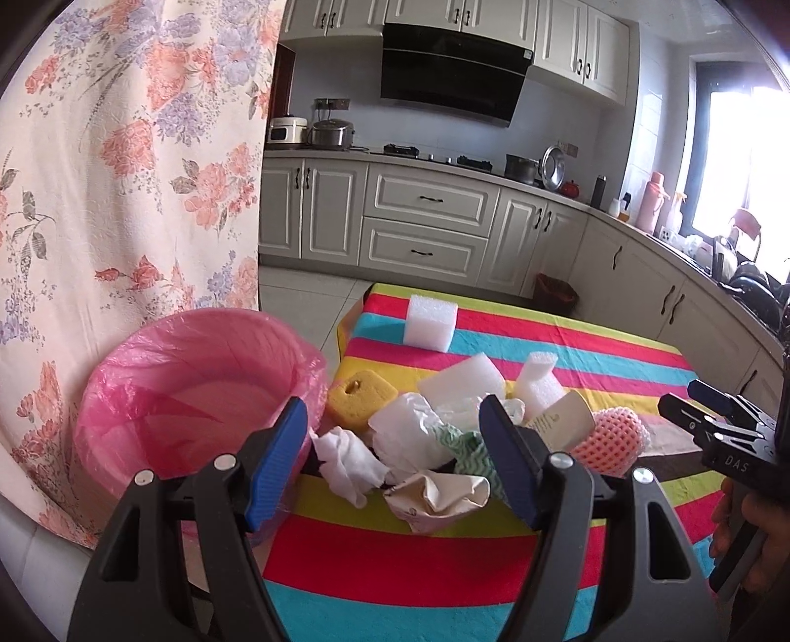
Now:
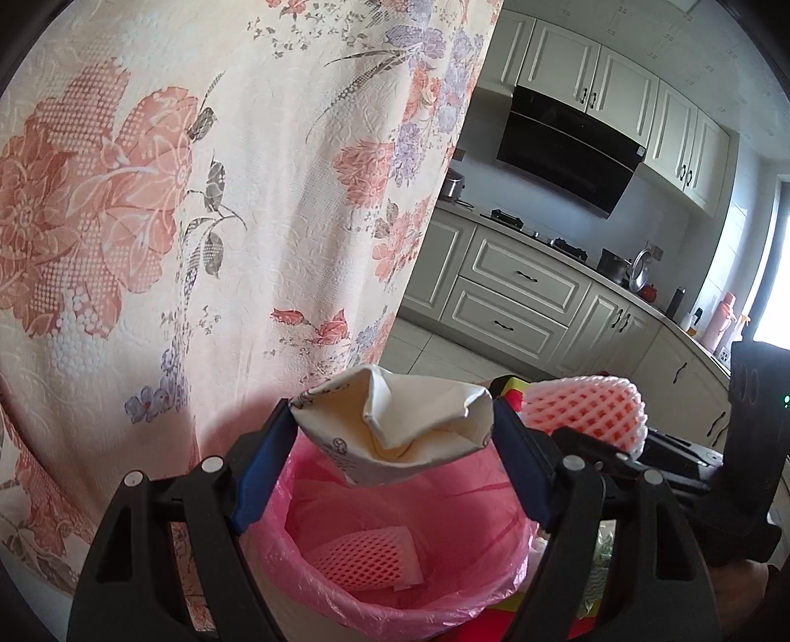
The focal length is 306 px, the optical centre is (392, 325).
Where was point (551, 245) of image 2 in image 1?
[449, 163]
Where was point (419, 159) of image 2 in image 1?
[207, 117]
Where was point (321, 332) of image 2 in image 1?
[135, 279]
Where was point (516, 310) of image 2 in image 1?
[430, 235]
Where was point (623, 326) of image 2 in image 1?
[547, 225]
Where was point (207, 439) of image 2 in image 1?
[74, 384]
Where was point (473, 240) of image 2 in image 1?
[369, 179]
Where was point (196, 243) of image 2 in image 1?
[24, 241]
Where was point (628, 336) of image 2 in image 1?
[555, 234]
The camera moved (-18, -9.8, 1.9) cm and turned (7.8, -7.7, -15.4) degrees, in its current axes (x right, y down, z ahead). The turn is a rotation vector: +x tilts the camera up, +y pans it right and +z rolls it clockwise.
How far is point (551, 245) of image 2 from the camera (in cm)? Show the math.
Same point in image 1: (449, 163)
Lens distortion: too large to triangulate
Estimated depth: about 153.1 cm
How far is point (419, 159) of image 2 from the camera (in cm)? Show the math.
Same point in image 1: (207, 117)
Lens distortion: too large to triangulate
Estimated depth: about 36.6 cm
